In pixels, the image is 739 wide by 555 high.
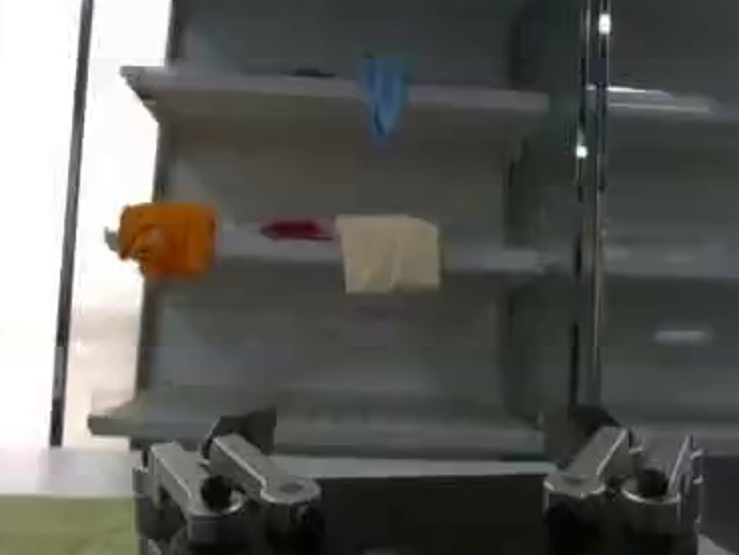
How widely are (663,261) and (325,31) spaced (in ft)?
3.471

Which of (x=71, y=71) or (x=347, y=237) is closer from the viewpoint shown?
(x=347, y=237)

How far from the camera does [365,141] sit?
5.634ft

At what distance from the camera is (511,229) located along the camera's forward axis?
1.666 meters

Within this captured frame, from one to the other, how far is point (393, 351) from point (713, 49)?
120.0 cm

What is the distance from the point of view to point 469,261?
4.411 feet

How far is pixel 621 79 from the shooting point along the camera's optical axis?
68.98 inches

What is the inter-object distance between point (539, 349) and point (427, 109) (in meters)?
0.567

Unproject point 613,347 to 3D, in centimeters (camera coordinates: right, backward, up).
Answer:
(62.5, -166.8, -17.9)

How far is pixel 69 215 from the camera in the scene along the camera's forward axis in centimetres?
121.3

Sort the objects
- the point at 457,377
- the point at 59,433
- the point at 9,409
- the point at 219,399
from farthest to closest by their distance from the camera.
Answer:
the point at 9,409, the point at 457,377, the point at 219,399, the point at 59,433

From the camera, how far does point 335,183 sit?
1731 mm

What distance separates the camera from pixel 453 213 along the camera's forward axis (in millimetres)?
1728

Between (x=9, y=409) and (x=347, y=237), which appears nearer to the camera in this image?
(x=347, y=237)

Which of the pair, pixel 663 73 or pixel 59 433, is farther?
pixel 663 73

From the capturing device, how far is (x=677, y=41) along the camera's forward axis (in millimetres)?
1766

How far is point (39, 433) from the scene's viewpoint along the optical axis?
1.881 metres

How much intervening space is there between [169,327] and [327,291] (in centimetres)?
40.4

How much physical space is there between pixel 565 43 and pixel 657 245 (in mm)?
668

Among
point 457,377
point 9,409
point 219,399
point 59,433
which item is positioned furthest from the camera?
point 9,409

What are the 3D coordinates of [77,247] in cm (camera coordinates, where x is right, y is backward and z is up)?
(-53.2, -122.8, 5.4)

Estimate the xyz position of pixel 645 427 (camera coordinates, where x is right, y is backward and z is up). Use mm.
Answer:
(624, -1466, -338)

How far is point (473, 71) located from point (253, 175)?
2.137 ft
